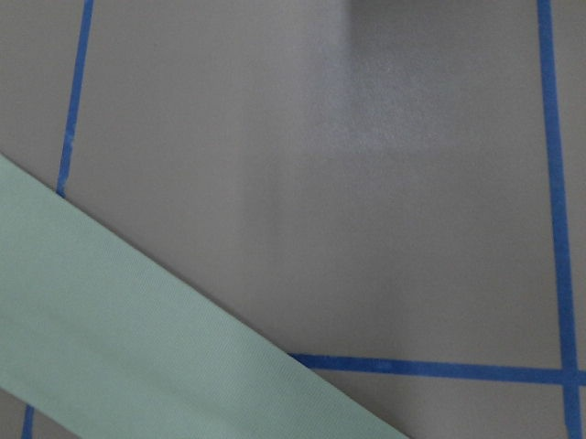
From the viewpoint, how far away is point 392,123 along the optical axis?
33.0 centimetres

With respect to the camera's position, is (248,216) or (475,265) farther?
(248,216)

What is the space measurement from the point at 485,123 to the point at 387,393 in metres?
0.211

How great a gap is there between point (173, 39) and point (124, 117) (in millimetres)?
83

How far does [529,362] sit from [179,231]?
10.77 inches

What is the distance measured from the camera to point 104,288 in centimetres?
34.8

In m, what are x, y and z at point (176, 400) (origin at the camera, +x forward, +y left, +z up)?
(0.322, 0.090, -0.139)

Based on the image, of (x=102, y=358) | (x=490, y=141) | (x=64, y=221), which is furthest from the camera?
(x=64, y=221)

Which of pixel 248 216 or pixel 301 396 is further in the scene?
pixel 248 216

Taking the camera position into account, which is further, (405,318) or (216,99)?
(216,99)

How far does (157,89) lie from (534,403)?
1.244 ft

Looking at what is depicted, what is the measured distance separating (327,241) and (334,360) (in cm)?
8.7

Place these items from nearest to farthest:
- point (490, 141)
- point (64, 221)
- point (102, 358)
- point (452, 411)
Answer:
point (452, 411) → point (490, 141) → point (102, 358) → point (64, 221)

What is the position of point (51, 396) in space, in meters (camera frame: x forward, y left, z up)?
(0.339, 0.195, -0.144)

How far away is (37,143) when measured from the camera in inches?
15.15

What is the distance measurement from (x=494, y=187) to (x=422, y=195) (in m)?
0.051

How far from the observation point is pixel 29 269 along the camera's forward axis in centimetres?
36.3

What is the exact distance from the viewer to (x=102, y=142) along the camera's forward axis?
1.224 feet

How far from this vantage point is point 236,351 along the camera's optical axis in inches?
12.53

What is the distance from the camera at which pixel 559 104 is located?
12.24 inches

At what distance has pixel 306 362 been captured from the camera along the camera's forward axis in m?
0.311

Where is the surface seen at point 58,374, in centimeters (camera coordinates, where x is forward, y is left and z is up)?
(34.1, 19.1, -12.7)

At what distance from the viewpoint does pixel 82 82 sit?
1.272ft
